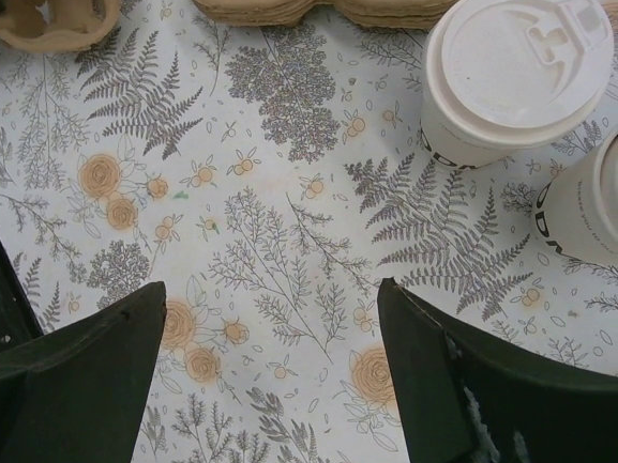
- Do you agree or disagree: the gripper isn't to the left of the white lid located at (x=528, y=45) in the wrist camera image.
Options: disagree | agree
- disagree
- If the brown pulp cup carrier located at (x=390, y=2) tows the white lid located at (x=528, y=45) behind it, which way is the pair heading in the image, right or left?
Options: right | left
- left
